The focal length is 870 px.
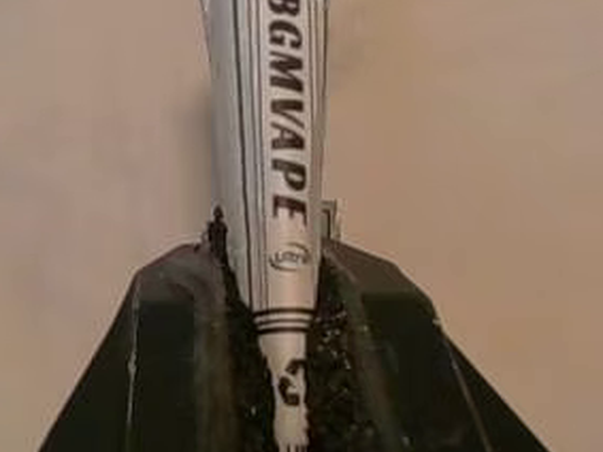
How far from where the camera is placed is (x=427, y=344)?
0.072 m

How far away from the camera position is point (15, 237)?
18.7 centimetres

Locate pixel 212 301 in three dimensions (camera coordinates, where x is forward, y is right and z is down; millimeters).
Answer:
(74, -8, 6)

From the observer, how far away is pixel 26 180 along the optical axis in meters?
0.196

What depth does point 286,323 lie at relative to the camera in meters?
0.077

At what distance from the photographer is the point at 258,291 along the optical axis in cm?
7.8

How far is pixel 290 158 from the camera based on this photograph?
82mm

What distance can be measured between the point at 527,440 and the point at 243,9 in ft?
0.161

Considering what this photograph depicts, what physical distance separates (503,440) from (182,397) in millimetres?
24

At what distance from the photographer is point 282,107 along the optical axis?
0.084 metres

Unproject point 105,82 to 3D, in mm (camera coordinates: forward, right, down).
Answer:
(209, -49, -36)

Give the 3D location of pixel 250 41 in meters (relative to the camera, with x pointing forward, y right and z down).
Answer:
(0.087, -0.005, -0.019)

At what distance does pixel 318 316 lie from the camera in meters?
0.078

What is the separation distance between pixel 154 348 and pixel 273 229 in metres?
0.018

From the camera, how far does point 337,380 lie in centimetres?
7.1

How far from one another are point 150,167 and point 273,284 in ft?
0.387
